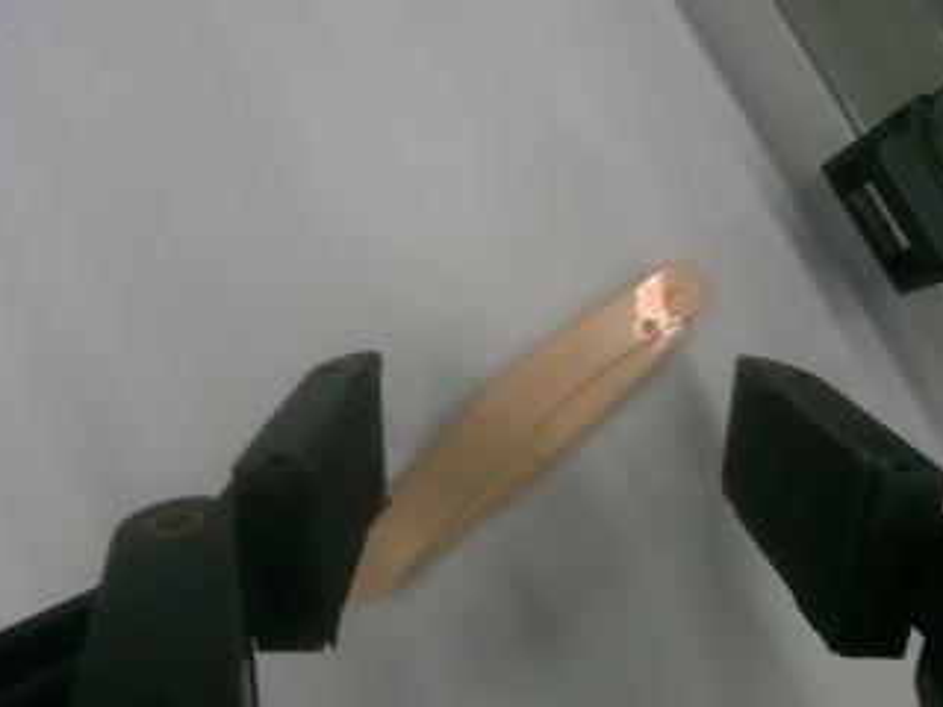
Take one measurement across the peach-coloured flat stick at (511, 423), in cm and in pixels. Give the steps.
Real size ~ 1.7 cm
Opposite edges: (484, 391), (547, 465)
Apparent size = sqrt((547 - 484)**2 + (465 - 391)**2) = 97 px
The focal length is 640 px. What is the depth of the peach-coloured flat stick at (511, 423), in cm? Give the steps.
Depth = focal length * real size / apparent size = 640 * 1.7 / 97 = 11.2 cm
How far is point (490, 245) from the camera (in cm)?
11.9
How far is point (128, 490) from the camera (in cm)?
11.8
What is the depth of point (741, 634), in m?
0.114
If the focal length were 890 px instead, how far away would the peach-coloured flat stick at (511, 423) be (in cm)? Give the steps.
Depth = focal length * real size / apparent size = 890 * 1.7 / 97 = 15.6 cm
